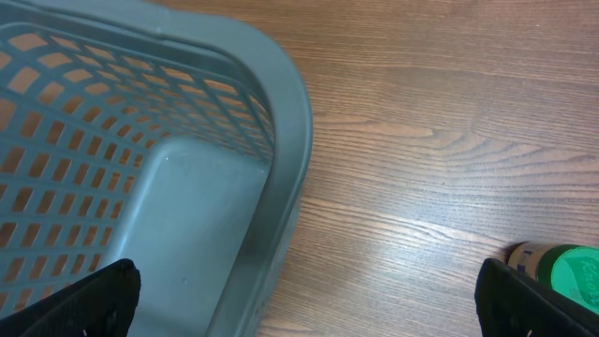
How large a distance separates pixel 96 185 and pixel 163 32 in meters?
0.287

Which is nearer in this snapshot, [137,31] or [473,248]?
[137,31]

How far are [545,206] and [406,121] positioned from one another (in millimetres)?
195

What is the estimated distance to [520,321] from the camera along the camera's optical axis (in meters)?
0.076

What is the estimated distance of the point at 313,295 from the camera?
15.46 inches

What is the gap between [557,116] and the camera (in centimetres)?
38.2

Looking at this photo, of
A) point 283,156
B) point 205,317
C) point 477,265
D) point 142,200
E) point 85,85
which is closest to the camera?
point 283,156

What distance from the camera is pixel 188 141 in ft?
1.439

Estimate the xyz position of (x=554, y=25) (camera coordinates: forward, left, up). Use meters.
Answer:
(0.404, -0.341, 0.193)

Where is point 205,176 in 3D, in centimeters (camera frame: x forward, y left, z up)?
(43.3, 13.6, -1.0)

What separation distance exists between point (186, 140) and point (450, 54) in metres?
0.393

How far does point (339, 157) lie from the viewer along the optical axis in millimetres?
421

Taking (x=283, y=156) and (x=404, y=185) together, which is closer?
(x=283, y=156)

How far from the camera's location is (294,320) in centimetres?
39.1

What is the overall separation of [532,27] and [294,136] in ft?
1.486

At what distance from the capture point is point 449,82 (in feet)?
1.361

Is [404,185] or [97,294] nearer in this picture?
[97,294]

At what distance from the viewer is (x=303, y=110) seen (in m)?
0.143

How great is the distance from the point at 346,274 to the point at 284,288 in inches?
3.29

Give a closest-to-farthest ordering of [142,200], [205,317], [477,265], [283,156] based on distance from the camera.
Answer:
1. [283,156]
2. [477,265]
3. [205,317]
4. [142,200]

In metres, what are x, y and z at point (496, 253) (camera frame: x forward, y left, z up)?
(0.365, -0.237, -0.101)

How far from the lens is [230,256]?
15.98 inches
